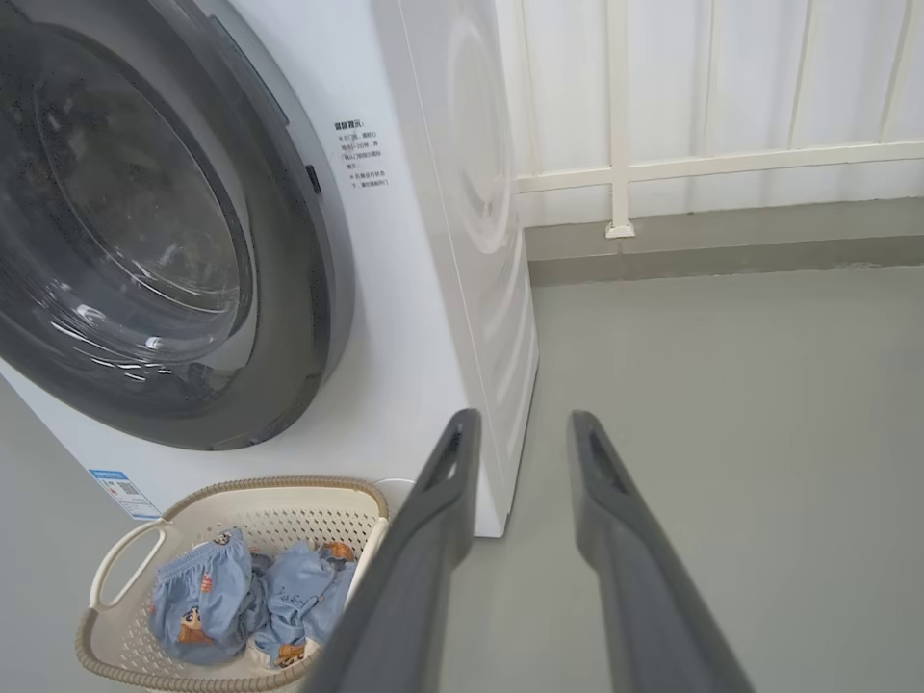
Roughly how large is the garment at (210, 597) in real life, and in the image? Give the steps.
Physical span: about 11.3 cm
Opposite edges: (186, 554), (240, 649)
Span in the image = sqrt((240 - 186)^2 + (649 - 554)^2) = 109 px
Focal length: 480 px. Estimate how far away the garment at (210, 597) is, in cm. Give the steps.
Distance = focal length * physical span / span in the image = 480 * 11.3 / 109 = 49.8 cm
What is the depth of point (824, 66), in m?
0.953
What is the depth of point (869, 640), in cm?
43.1
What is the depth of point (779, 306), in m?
0.938
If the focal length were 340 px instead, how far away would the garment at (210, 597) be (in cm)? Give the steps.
Distance = focal length * physical span / span in the image = 340 * 11.3 / 109 = 35.2 cm
